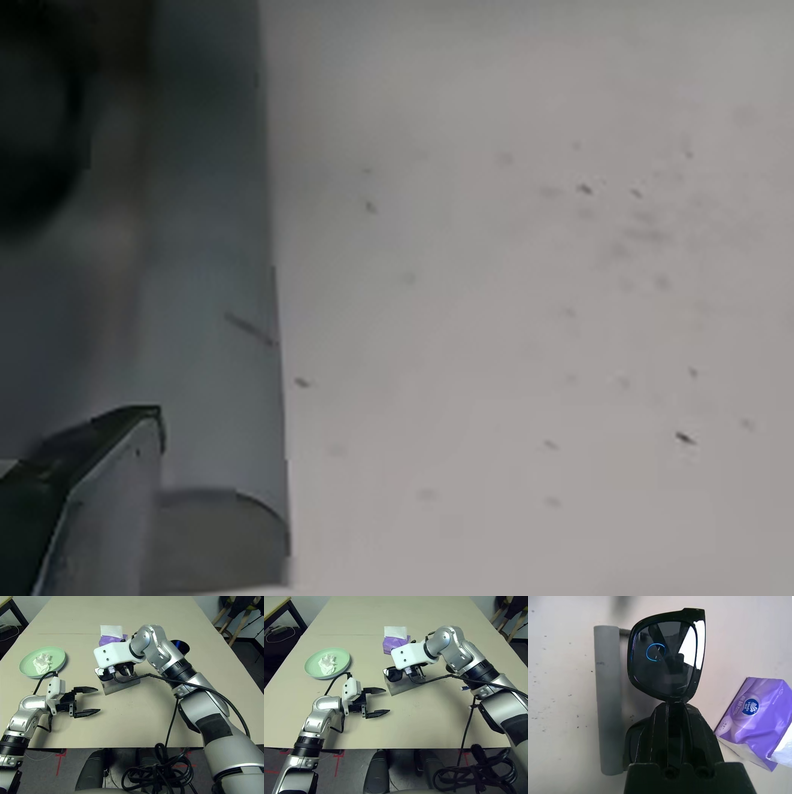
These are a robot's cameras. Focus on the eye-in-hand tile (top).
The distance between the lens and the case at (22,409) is 20.0 cm.
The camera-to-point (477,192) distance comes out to 24.2 cm.
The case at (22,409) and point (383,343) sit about 6.3 cm from each other.
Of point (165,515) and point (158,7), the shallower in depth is point (165,515).
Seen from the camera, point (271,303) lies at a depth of 20.0 cm.
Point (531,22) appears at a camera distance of 28.7 cm.
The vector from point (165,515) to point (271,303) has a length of 4.7 cm.
